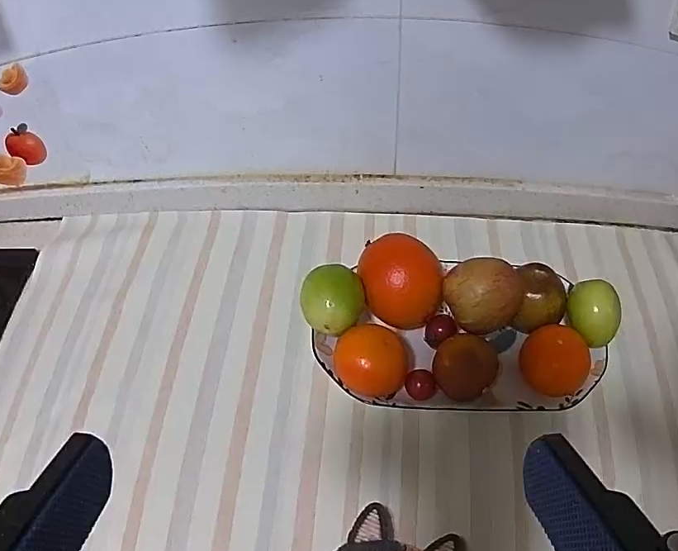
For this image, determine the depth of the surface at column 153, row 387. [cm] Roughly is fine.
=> Approximately 45 cm
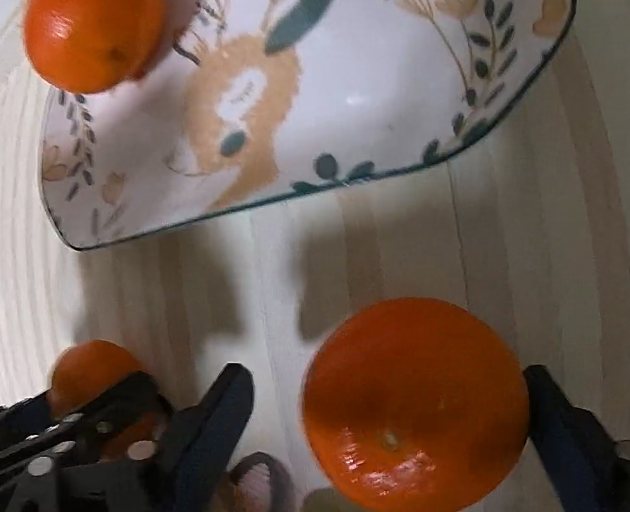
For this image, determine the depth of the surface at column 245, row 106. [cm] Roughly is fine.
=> Approximately 15 cm
